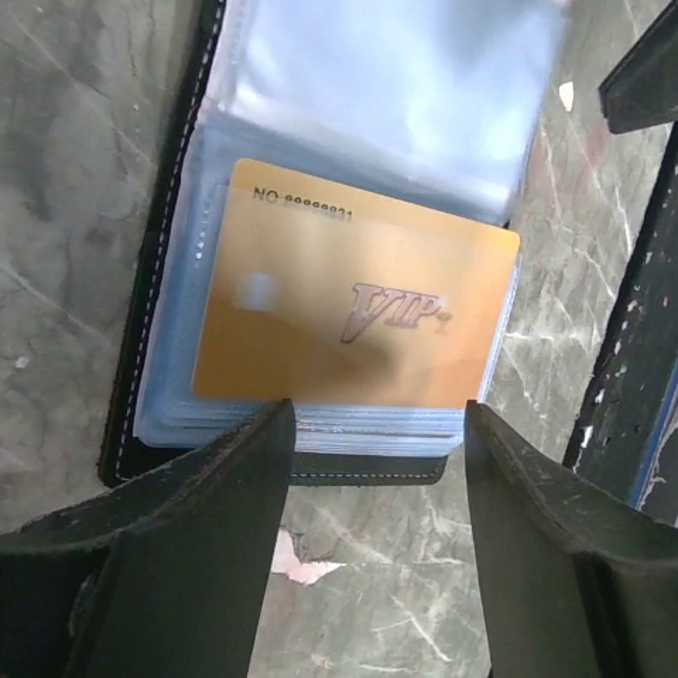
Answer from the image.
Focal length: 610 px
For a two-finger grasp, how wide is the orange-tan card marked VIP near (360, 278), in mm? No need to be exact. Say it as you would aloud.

Fifty-four millimetres

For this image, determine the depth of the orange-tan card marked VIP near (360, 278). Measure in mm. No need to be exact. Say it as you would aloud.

One hundred fifty-two millimetres

